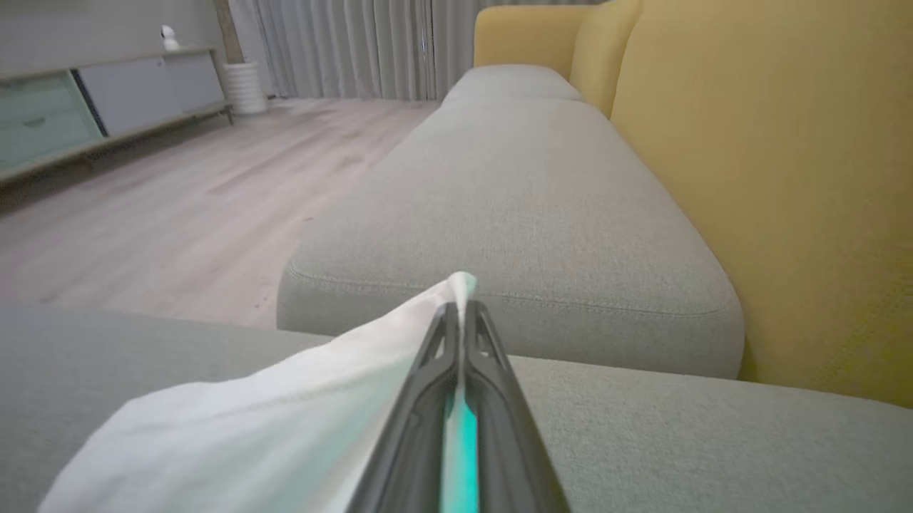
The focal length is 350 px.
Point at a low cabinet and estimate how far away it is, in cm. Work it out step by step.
Location: (86, 107)
Opposite edges: (93, 63), (114, 142)
Size in pixels = √((114 - 93)² + (142 - 63)²) = 82 px
Actual size ≈ 36.5 cm
Depth = focal length × actual size / size in pixels = 350 × 36.5 / 82 = 155.8 cm
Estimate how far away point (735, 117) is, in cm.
48.0
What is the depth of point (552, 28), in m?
2.023
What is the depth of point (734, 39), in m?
0.498
